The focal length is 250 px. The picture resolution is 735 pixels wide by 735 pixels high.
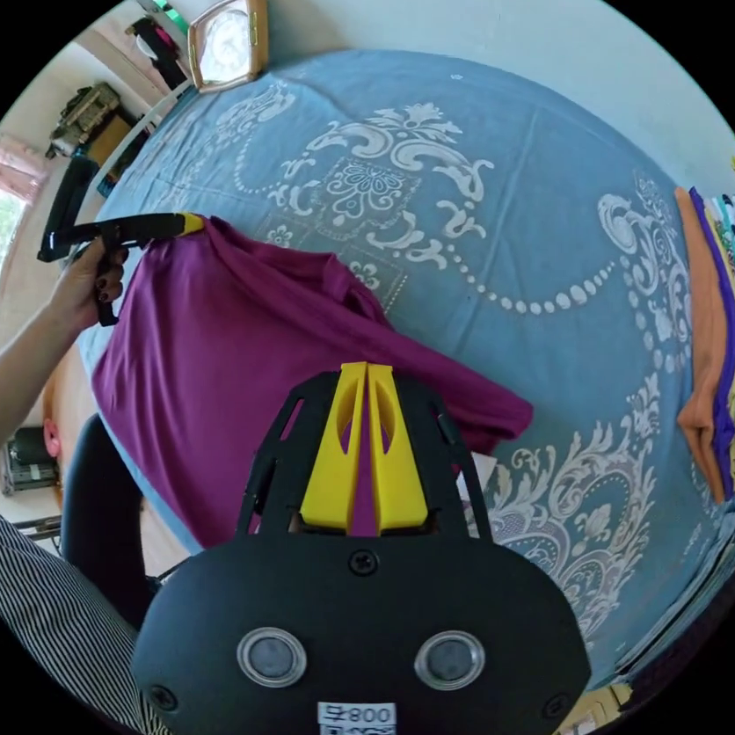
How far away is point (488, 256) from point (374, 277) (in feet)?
0.584

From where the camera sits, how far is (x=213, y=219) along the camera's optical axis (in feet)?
1.331

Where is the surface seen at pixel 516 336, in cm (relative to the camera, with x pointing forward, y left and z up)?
(30.8, -20.8, 4.5)

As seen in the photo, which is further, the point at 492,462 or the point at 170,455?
the point at 170,455

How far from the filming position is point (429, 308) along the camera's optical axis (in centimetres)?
33.7

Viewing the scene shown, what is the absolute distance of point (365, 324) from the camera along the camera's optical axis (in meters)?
0.316

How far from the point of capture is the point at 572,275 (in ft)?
0.967

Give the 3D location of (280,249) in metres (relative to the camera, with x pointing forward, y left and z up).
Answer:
(0.366, 0.143, 0.194)

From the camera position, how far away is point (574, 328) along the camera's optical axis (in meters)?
0.288

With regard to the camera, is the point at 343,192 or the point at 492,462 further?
the point at 343,192

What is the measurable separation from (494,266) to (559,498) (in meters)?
0.357

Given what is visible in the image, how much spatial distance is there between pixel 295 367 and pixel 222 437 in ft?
0.593

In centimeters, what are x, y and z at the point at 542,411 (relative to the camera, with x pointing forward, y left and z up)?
(28.8, -24.3, -5.8)

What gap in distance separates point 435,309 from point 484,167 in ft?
1.017

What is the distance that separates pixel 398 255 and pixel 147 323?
0.556m

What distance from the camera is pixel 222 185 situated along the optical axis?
462mm

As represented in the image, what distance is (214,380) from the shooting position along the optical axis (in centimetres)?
37.8

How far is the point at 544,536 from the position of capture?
0.262m

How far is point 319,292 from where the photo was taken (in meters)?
0.346

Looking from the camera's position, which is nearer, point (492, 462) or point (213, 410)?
point (492, 462)
